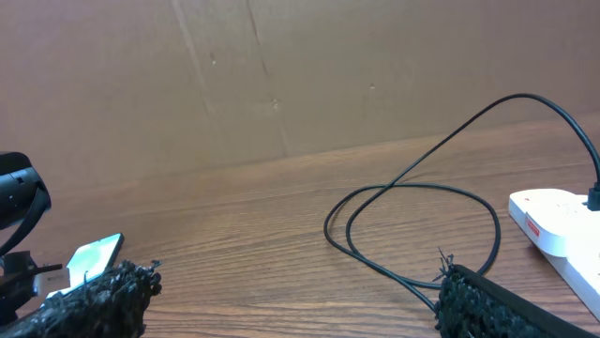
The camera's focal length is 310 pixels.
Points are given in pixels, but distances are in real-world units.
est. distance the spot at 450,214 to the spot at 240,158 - 437 mm
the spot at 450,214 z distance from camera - 376 mm
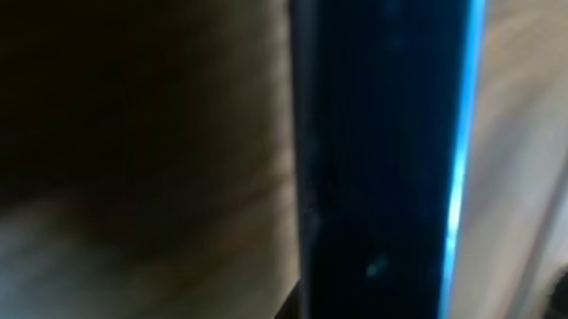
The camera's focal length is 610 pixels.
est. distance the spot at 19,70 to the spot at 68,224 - 27 mm
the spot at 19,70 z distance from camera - 82 mm
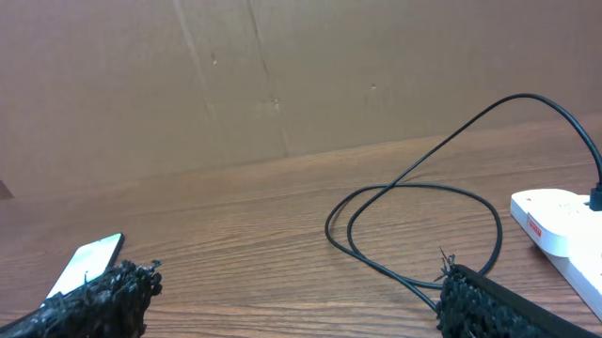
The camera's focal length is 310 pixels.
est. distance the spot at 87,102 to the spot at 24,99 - 155 mm
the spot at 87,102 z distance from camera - 663 mm
